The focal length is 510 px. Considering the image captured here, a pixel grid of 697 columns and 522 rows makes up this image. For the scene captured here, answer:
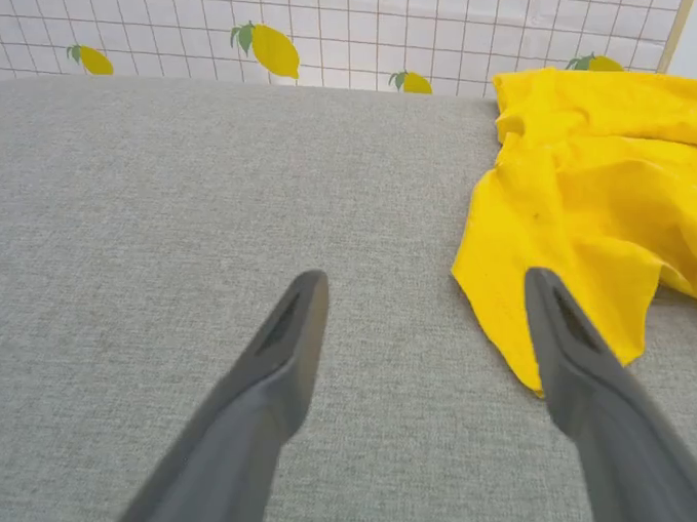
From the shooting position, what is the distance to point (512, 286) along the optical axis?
8.24 inches

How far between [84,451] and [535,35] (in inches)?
34.03

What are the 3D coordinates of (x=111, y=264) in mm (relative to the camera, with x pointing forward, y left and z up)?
(244, 108, -1)

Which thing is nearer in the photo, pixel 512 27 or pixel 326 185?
pixel 326 185

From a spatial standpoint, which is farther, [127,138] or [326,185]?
[127,138]

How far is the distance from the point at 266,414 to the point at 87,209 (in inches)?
9.45

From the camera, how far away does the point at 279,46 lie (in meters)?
0.890

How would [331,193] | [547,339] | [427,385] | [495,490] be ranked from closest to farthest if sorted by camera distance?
[547,339] < [495,490] < [427,385] < [331,193]

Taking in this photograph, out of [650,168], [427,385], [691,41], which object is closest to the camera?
[427,385]

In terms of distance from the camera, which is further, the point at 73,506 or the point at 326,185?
the point at 326,185

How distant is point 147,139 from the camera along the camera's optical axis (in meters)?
0.332

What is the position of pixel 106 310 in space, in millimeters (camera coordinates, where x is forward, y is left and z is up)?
(223, 101, -21)

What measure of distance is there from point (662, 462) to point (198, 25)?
982 millimetres

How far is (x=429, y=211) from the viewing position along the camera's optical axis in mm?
264

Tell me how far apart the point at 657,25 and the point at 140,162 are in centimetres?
84.2

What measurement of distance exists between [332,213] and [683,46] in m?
1.030

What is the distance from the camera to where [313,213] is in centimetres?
26.5

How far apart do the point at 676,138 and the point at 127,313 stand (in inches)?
13.85

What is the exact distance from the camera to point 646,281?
193 millimetres

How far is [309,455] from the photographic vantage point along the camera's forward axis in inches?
6.83

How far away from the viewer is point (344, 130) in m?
0.340

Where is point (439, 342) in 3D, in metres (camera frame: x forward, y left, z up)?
(0.202, -0.038, -0.033)

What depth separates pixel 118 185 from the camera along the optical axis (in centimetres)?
29.3
